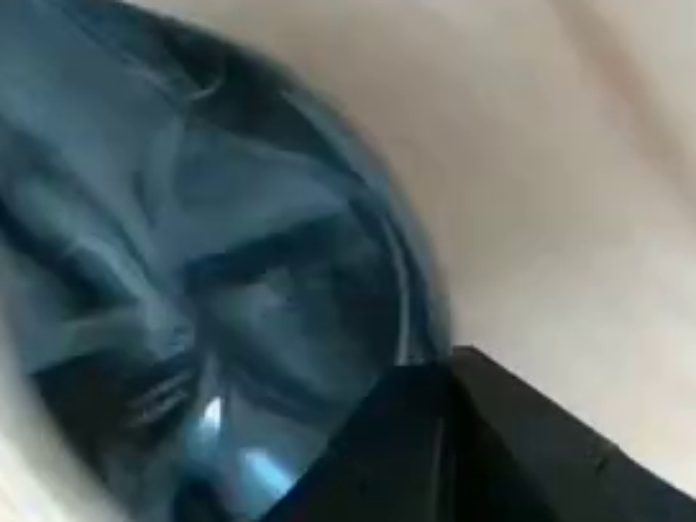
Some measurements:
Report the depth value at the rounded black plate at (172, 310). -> 0.123 metres
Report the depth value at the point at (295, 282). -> 0.116 metres
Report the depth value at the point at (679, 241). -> 0.121 metres
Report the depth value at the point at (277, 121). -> 0.115 metres
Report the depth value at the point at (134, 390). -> 0.130 metres
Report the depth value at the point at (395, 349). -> 0.116 metres
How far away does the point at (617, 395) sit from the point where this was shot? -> 0.133 metres
